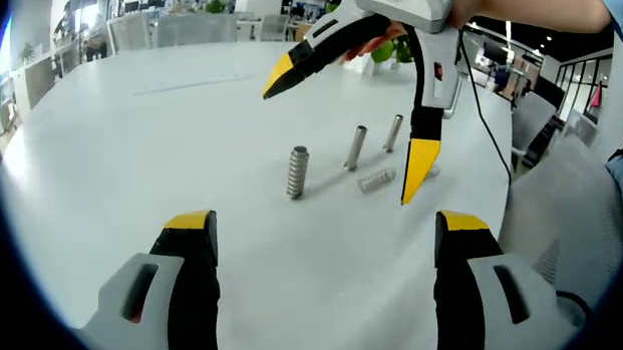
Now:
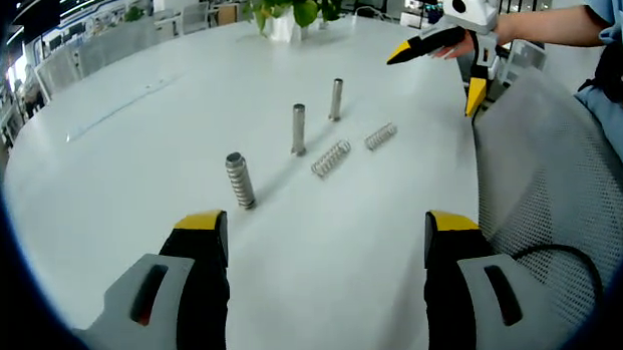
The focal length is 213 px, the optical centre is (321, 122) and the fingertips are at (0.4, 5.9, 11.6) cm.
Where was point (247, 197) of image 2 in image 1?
[298, 187]
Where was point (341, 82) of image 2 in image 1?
[401, 119]
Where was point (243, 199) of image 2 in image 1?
[293, 188]
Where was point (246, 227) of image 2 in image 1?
[287, 212]
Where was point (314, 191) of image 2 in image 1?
[356, 202]
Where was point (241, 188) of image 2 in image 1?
[296, 177]
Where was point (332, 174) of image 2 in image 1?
[374, 193]
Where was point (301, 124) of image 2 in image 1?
[359, 144]
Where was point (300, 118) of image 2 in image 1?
[360, 139]
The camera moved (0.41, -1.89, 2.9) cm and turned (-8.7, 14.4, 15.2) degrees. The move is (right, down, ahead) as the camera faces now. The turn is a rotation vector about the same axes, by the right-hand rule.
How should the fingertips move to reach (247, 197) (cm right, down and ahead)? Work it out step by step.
Same point in image 1: (298, 187)
Lens distortion: too large to triangulate
Depth ≈ 15.9 cm
Right of the camera ≈ -6.1 cm
Down from the camera ≈ 6.1 cm
From the fingertips = (right, down, depth) - fingertips = (-6.1, 6.1, 15.9) - (0.4, 5.9, 11.6) = (-6.5, 0.2, 4.3) cm
Is that point where the fingertips would close? no
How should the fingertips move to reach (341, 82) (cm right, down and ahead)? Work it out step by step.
Same point in image 1: (401, 119)
Lens distortion: small
With the camera's turn undone = (401, 119) rotated by (8.7, -14.4, -15.2) degrees = (338, 74)
Disparity in y = 74 - 82 = -8 px, too small to triangulate
Depth ≈ 26.0 cm
Right of the camera = (x - centre x) · depth / focal length = (341 - 321) · 26.0 / 213 = 2.4 cm
Down from the camera = (y - centre y) · depth / focal length = (82 - 122) · 26.0 / 213 = -4.9 cm
From the fingertips = (right, down, depth) - fingertips = (2.4, -4.9, 26.0) - (0.4, 5.9, 11.6) = (2.0, -10.8, 14.4) cm
Is that point where the fingertips would close? no
